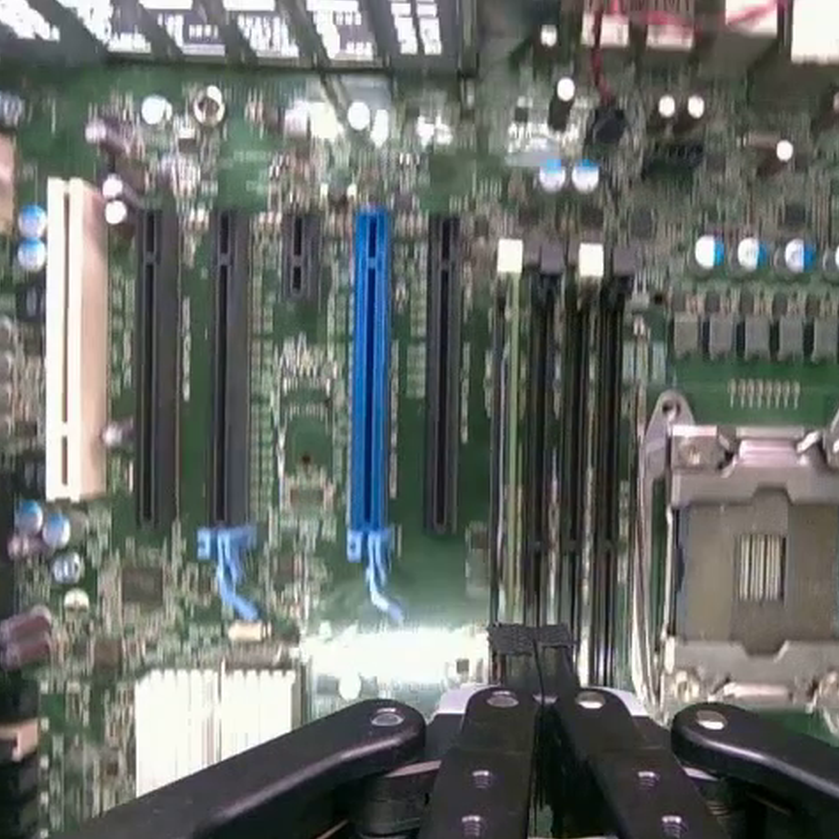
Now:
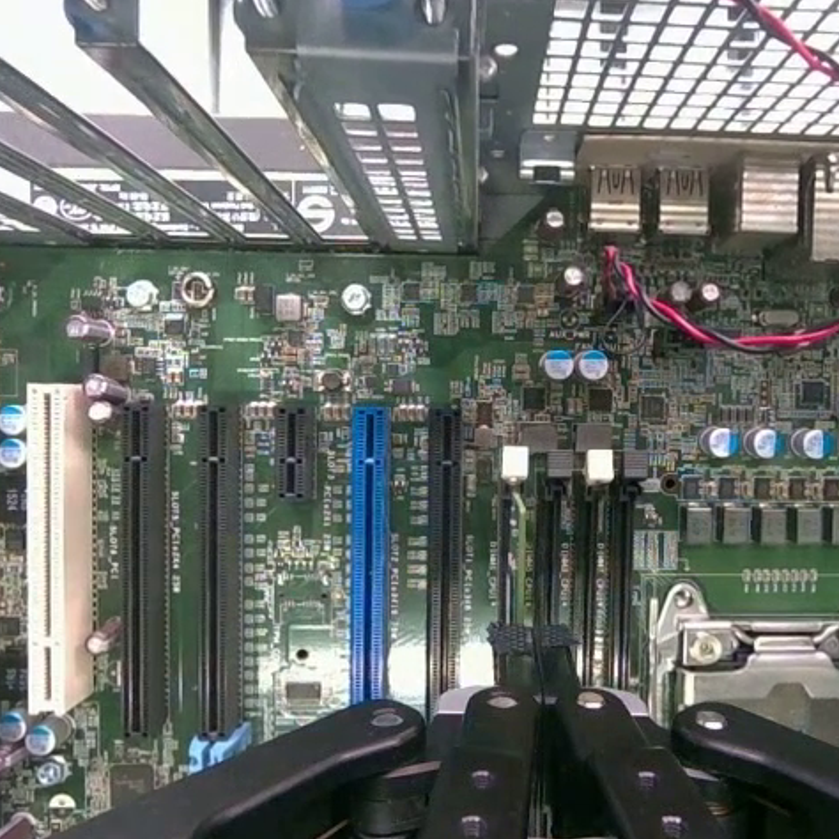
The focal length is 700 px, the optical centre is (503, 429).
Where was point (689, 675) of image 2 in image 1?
[676, 477]
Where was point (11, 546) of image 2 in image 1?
[29, 351]
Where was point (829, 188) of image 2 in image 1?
out of view
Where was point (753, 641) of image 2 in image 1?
[737, 448]
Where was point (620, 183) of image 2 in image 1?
[610, 2]
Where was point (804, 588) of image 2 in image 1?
[787, 402]
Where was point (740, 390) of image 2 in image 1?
[725, 210]
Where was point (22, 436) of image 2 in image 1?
[42, 236]
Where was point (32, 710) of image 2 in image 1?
[49, 497]
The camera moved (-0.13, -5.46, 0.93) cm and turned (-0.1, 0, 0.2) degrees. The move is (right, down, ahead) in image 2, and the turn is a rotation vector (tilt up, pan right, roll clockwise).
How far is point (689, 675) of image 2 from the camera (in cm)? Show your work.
In image 1: (676, 477)
Lens distortion: small
Without the rotation = (676, 477) rotated by (0.1, 0, -0.2) degrees = (676, 475)
Parallax in y = 475 − 675 = -200 px
Pixels from centre = 475 − 429 = 46 px
Depth = (focal length × move down − pixels from centre × move ahead) ÷ parallax = (700 × (-5.46) − 46 × 0.93) ÷ (-200) = (-3822 − 42.78) ÷ (-200) = -3864.78 ÷ (-200) = 19.3 cm
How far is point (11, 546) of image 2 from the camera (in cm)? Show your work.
In image 1: (29, 351)
Lens distortion: small
Without the rotation = (29, 351) rotated by (0.1, 0, -0.2) degrees = (29, 351)
Parallax in y = 351 − 546 = -195 px
Pixels from centre = 351 − 429 = -78 px
Depth = (focal length × move down − pixels from centre × move ahead) ÷ parallax = (700 × (-5.46) − (-78) × 0.93) ÷ (-195) = (-3822 − (-72.54)) ÷ (-195) = -3749.46 ÷ (-195) = 19.2 cm
